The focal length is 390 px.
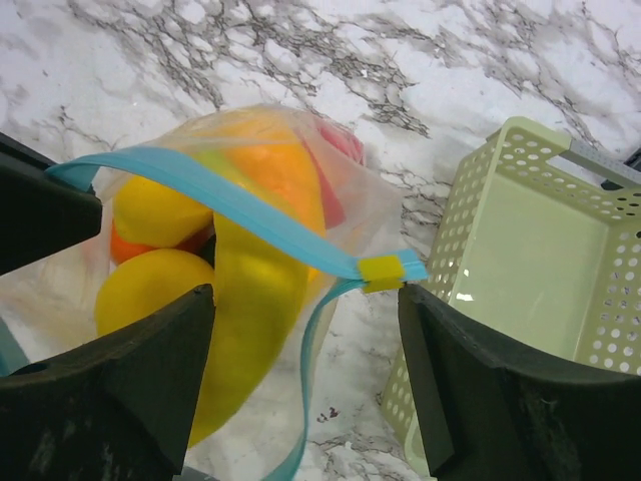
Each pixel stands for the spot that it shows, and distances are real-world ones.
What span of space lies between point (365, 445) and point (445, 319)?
0.312 metres

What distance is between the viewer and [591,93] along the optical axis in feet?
1.460

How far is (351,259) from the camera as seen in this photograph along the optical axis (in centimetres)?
13.3

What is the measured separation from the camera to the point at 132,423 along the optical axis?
0.281 ft

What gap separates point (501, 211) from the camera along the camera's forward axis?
1.344 feet

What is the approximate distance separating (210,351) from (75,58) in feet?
1.076

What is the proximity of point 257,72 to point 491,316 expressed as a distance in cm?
33.3

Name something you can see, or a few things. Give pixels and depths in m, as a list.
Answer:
- yellow slider (381, 269): 0.130 m

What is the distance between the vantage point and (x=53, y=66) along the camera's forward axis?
0.339 metres

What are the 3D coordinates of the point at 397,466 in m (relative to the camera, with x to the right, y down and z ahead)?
(0.070, 0.212, 0.370)

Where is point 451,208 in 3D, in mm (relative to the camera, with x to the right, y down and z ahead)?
(123, -33, 378)

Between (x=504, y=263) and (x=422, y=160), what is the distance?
13.6 centimetres

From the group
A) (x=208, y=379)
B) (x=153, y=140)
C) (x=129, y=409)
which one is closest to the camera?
(x=129, y=409)

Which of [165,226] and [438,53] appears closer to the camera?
[165,226]

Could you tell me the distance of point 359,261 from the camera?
133mm

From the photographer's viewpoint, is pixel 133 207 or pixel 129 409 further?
pixel 133 207

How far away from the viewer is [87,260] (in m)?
0.333

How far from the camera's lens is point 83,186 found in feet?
0.334
